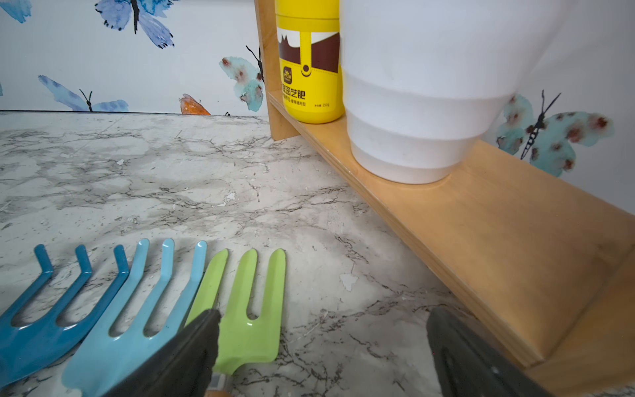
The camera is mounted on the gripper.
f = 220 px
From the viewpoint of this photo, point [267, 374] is 14.7cm away.
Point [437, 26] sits 9.9cm from the camera.
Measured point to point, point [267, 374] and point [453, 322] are 12.4cm apart.
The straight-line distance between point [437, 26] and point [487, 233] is 11.5cm.
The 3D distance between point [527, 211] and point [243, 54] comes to 43.9cm.
